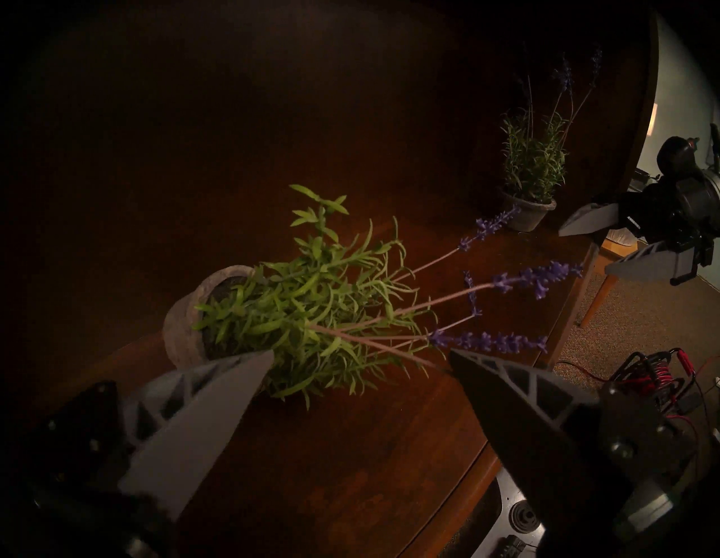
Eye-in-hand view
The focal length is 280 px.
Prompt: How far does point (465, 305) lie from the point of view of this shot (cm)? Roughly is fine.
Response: Approximately 31 cm

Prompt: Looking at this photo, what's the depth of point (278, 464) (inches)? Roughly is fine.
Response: Approximately 7 in

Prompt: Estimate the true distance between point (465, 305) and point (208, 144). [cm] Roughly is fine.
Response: Approximately 31 cm

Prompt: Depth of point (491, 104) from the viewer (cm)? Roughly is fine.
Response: Approximately 51 cm

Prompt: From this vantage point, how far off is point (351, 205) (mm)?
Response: Approximately 379 mm

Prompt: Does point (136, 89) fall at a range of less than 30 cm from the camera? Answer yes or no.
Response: Yes

